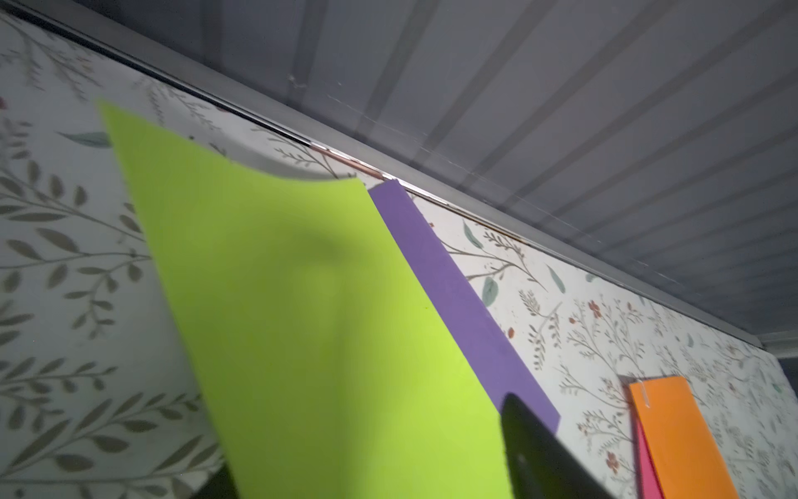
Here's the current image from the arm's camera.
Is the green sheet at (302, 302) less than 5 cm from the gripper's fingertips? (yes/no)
no
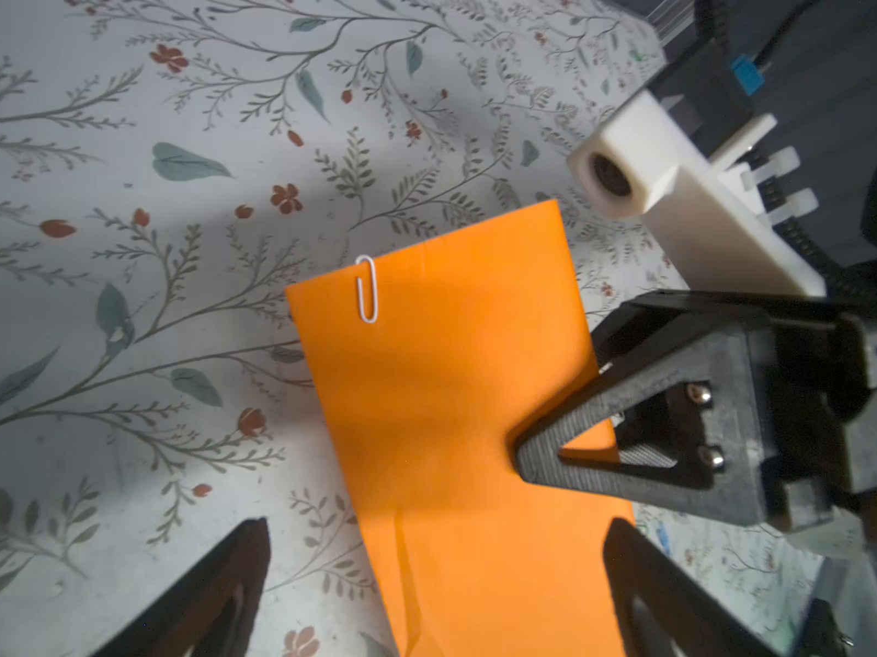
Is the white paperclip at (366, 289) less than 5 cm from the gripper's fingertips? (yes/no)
no
